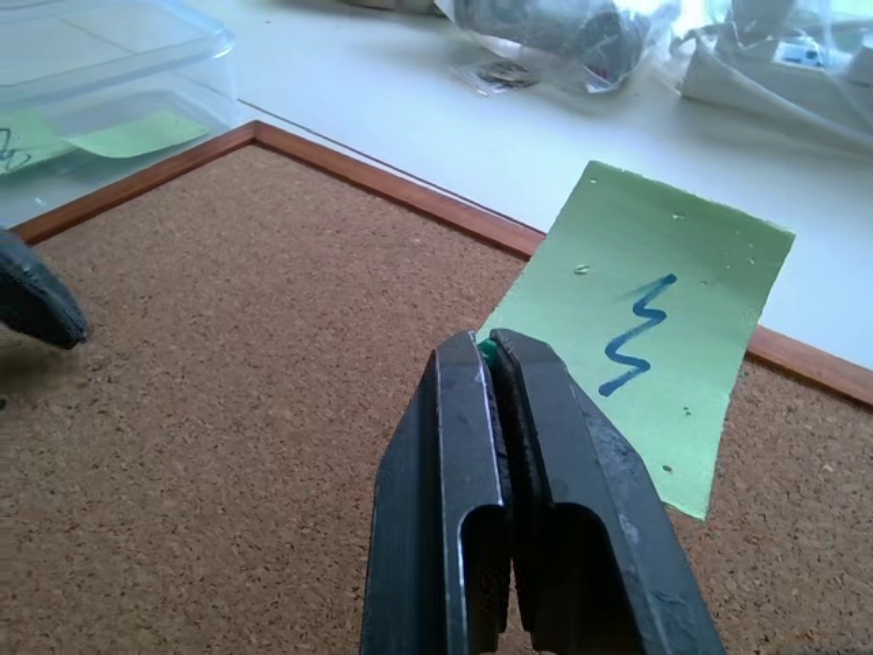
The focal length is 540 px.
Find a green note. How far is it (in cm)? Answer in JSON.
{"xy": [647, 283], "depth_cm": 12.9}
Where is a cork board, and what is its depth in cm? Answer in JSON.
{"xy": [193, 456], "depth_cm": 17.0}
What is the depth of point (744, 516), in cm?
15.5
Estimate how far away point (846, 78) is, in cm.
33.3
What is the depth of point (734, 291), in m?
0.127
